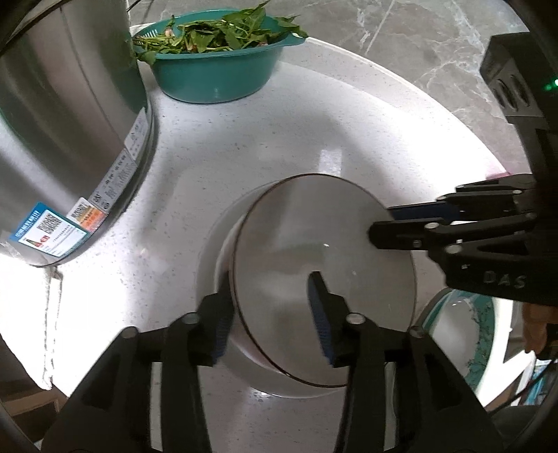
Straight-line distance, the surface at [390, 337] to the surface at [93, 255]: 0.256 metres.
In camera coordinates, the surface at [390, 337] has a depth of 0.068 metres.
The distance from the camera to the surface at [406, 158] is 0.277 metres.
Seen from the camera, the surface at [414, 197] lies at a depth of 0.255 metres.
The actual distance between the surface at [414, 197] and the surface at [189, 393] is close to 0.320 metres.
